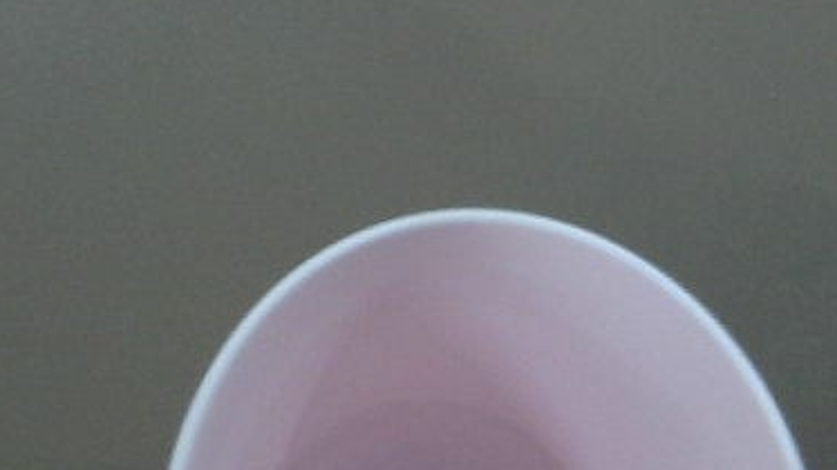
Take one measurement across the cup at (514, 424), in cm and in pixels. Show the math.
Physical span ≈ 7.8 cm
Edge pixels: (182, 424), (786, 424)
Apparent span = 786 - 182 = 604 px
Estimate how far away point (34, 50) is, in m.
0.22
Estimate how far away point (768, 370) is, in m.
0.21
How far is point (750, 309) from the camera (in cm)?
21.5
